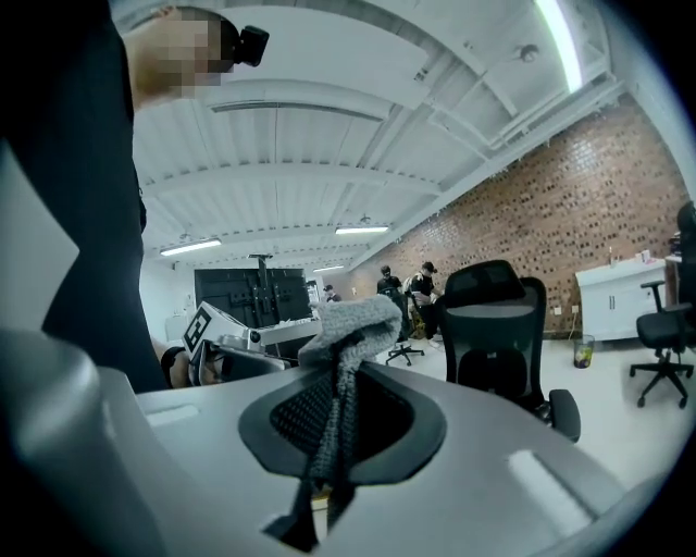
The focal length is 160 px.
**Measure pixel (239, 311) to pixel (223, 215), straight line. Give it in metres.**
About 2.0 metres apart.

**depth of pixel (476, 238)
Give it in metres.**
2.3 metres or so.

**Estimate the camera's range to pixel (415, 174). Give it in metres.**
2.4 metres.

